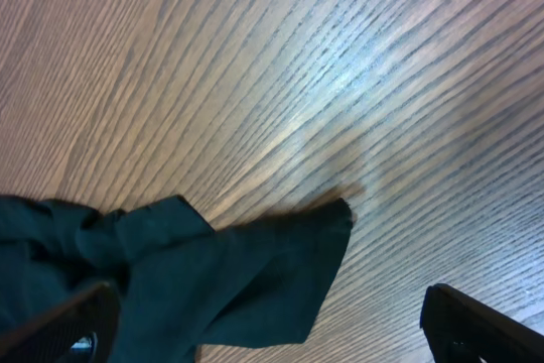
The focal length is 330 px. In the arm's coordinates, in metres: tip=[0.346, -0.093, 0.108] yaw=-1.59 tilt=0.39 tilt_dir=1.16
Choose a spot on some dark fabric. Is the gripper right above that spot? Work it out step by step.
Dark fabric: pixel (227, 286)
Going straight down, the gripper lands at: (338, 187)
Error right in the image ≈ -0.070 m
Error up in the image ≈ -0.076 m
Image right, in the arm's axes = (cos(yaw), sin(yaw)) = (cos(-1.59), sin(-1.59)) = (-0.019, -1.000)
Image up, in the arm's axes = (-sin(yaw), cos(yaw)) = (1.000, -0.019)
Move = error right * image right + error up * image up = -0.070 * (-0.019, -1.000) + (-0.076) * (1.000, -0.019) = (-0.075, 0.071) m
New position = tip + move = (0.346, -0.093) + (-0.075, 0.071) = (0.271, -0.022) m
Distance to move = sqrt((-0.075)^2 + 0.071^2) = 0.103 m
Lined up (within 0.02 m)? 0.103 >= 0.02, so no
